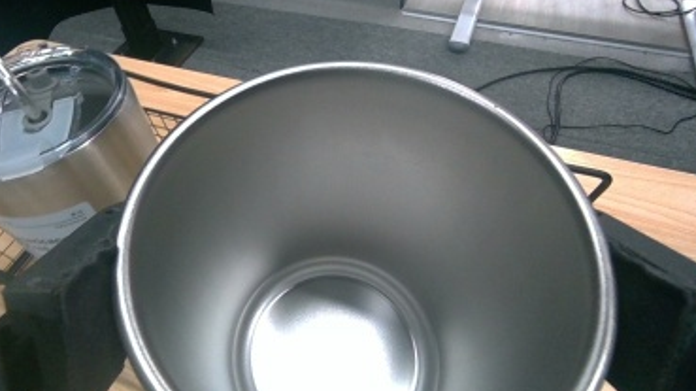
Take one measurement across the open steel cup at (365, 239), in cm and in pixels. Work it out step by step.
Actual size ~ 8.1 cm
Edges: (117, 239), (602, 239)
Size in pixels = 602 - 117 = 485 px
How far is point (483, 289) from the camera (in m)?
0.089
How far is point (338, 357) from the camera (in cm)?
10.2
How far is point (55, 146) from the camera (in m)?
0.168
